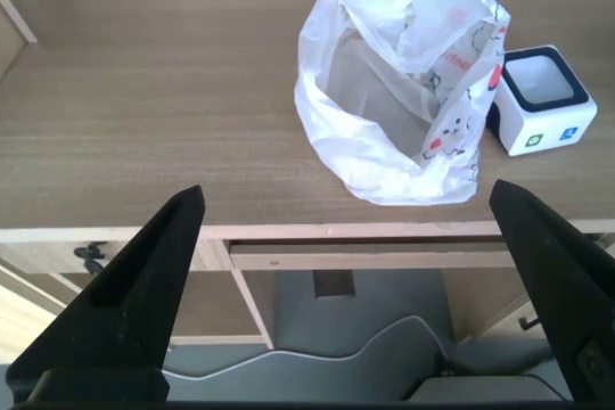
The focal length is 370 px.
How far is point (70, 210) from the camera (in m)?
0.383
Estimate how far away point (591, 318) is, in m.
0.082
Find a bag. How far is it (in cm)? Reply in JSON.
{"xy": [400, 57], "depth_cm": 48.4}
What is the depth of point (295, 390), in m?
0.916
